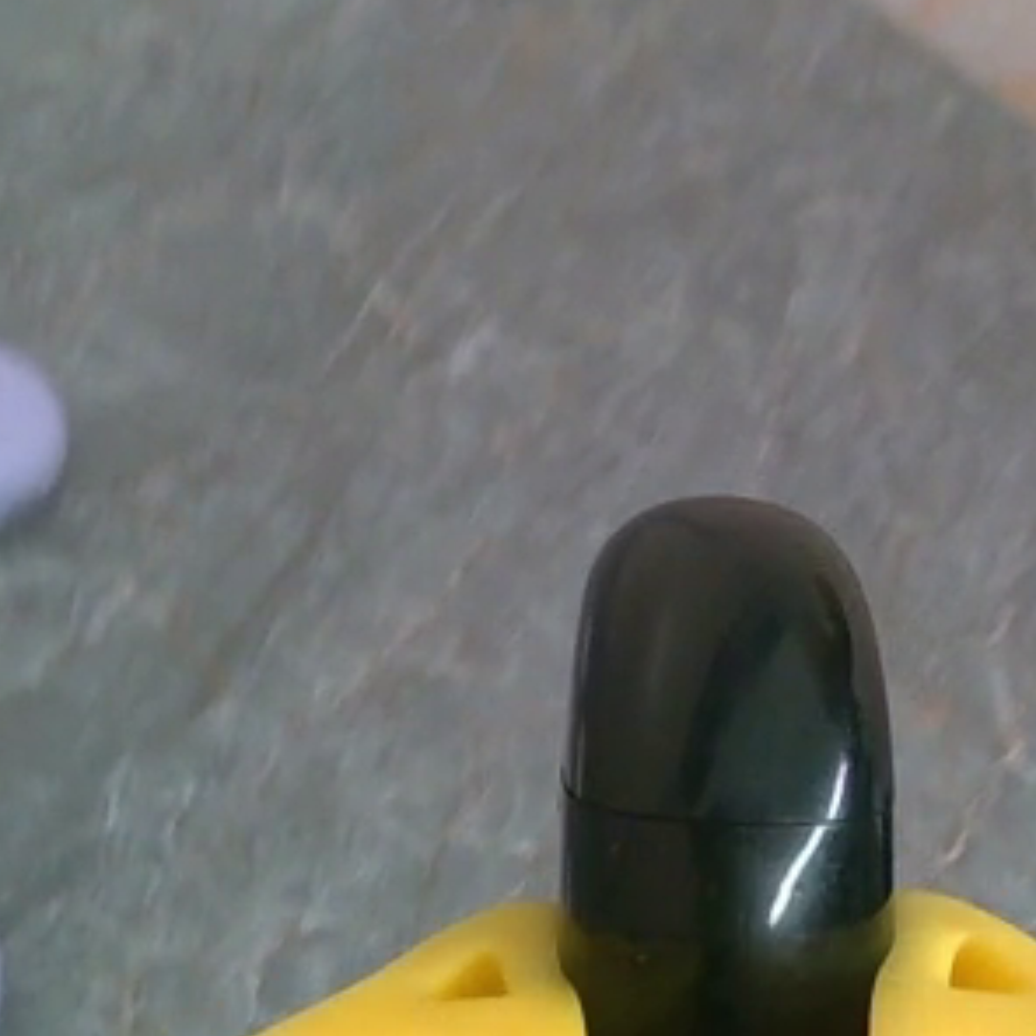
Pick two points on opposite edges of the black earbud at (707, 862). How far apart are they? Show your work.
True span ~ 1.9 cm
Edges: (561, 862), (890, 862)
Span in pixels = 890 - 561 = 329 px
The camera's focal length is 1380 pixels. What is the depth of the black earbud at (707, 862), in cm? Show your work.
Distance from the camera = focal length * true span / span in pixels = 1380 * 1.9 / 329 = 8.0 cm
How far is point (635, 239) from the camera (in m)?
0.463
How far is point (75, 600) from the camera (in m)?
0.298
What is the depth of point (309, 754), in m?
0.297
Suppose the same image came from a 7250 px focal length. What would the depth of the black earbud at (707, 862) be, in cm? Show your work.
Distance from the camera = focal length * true span / span in pixels = 7250 * 1.9 / 329 = 41.9 cm
